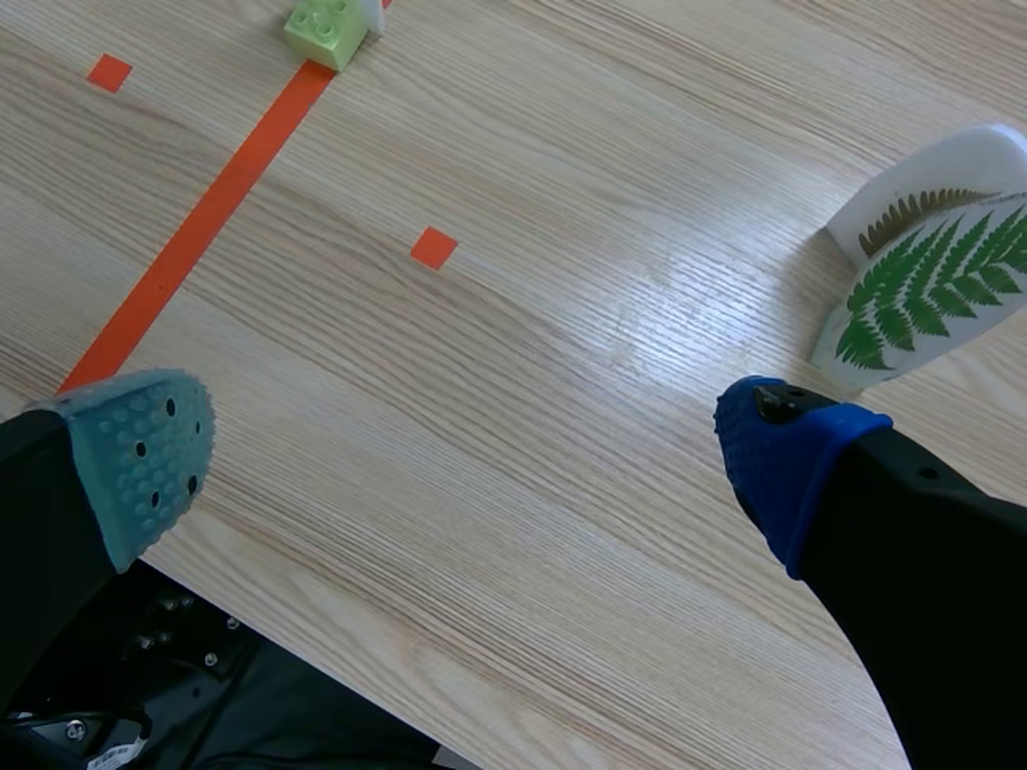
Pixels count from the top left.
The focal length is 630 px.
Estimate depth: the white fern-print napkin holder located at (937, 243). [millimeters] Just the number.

260

